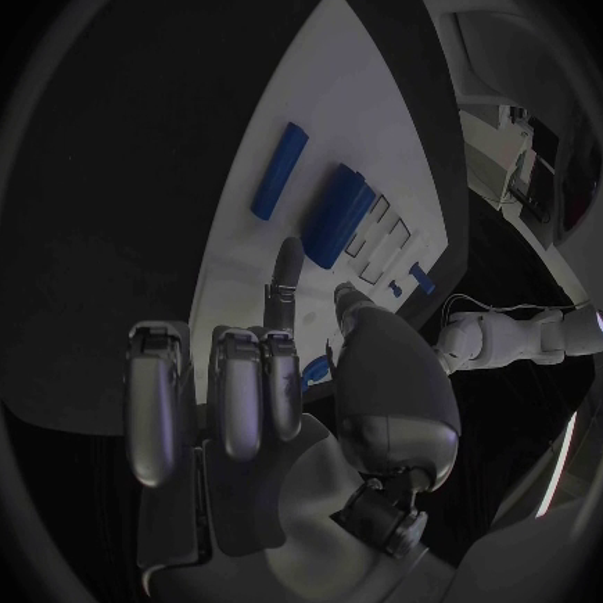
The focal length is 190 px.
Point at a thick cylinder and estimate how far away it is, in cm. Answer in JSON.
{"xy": [336, 212], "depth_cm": 11.8}
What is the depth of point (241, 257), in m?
0.14
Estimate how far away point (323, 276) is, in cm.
19.7
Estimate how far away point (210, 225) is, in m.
0.12
